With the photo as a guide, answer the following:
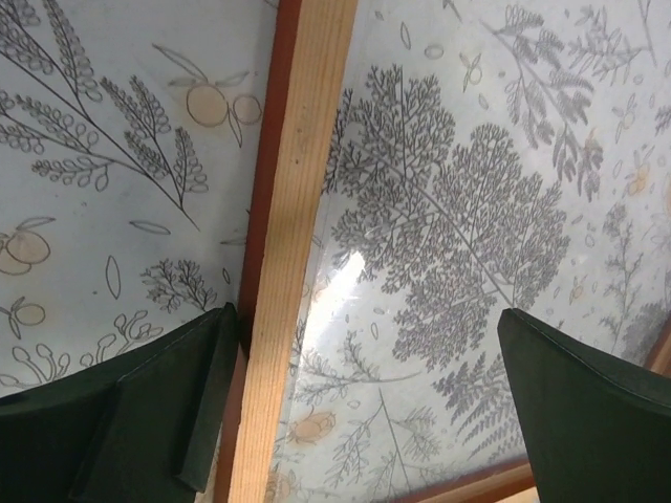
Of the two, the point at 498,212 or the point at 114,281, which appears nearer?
the point at 114,281

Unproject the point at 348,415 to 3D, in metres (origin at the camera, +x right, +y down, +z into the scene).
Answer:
(0.006, 0.075, 0.204)

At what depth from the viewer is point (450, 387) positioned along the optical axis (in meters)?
0.228

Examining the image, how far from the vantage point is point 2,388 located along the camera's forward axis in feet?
0.454

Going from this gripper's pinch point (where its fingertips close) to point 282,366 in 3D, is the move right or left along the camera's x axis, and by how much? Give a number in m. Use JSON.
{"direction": "left", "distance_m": 0.029}

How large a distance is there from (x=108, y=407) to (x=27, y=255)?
6.9 centimetres

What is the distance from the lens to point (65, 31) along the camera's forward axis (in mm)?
110

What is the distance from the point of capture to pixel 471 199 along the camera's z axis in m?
0.180

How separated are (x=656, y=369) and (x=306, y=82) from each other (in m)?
0.350

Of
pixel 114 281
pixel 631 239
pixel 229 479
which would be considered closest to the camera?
pixel 114 281

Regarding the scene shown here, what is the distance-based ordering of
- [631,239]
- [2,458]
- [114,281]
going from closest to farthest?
1. [2,458]
2. [114,281]
3. [631,239]

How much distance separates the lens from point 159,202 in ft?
0.439

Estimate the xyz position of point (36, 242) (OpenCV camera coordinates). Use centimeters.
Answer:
(-7.9, -0.2, 12.6)

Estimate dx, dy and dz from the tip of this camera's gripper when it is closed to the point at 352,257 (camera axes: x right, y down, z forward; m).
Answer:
(-0.005, -0.018, 0.020)

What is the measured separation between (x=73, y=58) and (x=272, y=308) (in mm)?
82

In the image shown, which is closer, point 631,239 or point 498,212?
point 498,212

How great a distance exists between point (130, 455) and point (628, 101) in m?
0.229

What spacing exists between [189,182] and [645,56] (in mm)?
197

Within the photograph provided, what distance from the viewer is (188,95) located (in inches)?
4.92

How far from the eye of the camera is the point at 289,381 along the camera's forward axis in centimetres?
18.2

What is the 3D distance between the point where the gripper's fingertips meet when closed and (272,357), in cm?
3.5

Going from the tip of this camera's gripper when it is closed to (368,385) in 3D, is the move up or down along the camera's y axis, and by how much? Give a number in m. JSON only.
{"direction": "down", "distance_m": 0.040}

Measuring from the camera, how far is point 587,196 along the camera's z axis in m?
0.209

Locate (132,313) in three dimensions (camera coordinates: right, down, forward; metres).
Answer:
(-0.062, 0.019, 0.144)

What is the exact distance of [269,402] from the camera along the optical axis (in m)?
0.157

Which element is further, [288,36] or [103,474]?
[288,36]

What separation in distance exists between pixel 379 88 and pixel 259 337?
0.290 feet
